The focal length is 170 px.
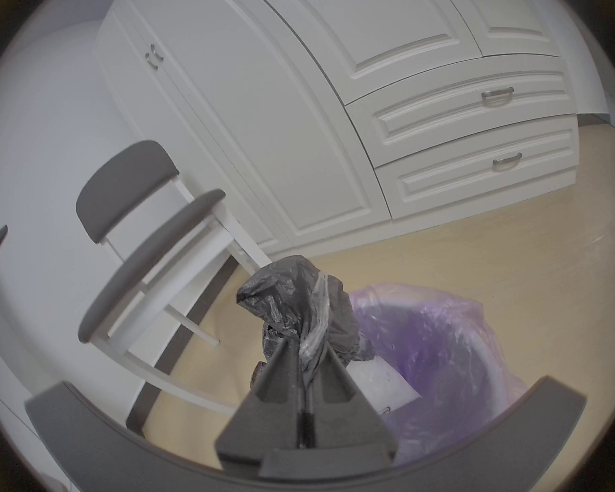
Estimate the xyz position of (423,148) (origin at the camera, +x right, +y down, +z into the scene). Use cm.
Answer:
(30.1, -25.0, 37.0)

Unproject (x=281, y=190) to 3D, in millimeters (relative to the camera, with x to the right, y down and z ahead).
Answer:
(-87, -189, 577)

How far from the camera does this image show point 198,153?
54.5cm

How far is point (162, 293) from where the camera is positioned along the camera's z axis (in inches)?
8.97

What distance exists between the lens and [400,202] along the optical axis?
0.490 metres

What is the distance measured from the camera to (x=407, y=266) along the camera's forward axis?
0.475 m

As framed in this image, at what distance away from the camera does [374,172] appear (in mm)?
462

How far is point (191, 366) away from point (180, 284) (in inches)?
26.63

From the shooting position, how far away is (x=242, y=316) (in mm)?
707

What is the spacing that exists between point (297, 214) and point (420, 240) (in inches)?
16.98

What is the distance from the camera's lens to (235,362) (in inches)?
20.27

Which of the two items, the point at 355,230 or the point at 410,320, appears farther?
the point at 355,230

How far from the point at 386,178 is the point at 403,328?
1.378 feet

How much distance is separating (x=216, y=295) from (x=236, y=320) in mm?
361

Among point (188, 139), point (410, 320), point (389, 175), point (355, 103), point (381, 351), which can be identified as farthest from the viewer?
point (188, 139)

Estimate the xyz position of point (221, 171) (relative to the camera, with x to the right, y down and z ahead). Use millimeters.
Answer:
(-319, -279, 579)

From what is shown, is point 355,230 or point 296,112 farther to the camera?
point 355,230

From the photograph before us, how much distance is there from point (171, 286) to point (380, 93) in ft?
1.926

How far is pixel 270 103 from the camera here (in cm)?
39.1

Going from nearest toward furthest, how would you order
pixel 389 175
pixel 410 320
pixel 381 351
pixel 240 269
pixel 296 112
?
pixel 410 320 < pixel 381 351 < pixel 296 112 < pixel 389 175 < pixel 240 269

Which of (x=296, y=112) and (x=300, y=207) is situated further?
(x=300, y=207)

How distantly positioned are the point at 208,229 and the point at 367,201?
44.9 centimetres

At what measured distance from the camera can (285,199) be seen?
59.9 centimetres
